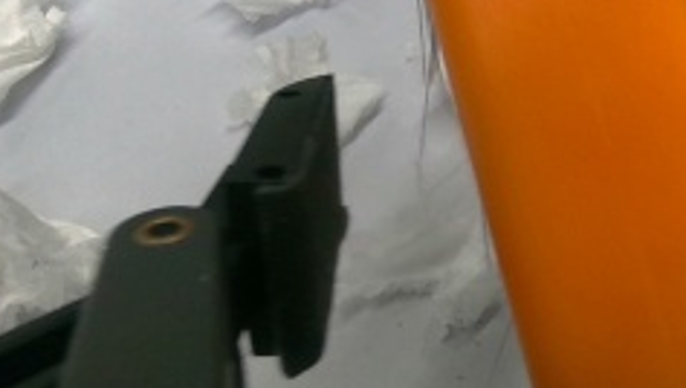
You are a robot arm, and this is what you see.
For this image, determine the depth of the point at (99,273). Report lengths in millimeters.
Roughly 76 millimeters.
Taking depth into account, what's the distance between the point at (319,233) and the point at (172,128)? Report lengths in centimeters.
Estimated: 13.6 centimeters.
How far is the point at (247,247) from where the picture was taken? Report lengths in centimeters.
I'd estimate 8.7 centimeters.
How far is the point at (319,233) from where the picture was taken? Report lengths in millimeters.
The camera is 91 millimeters from the point at (319,233).
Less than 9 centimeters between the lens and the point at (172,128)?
nope
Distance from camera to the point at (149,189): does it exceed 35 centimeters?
nope
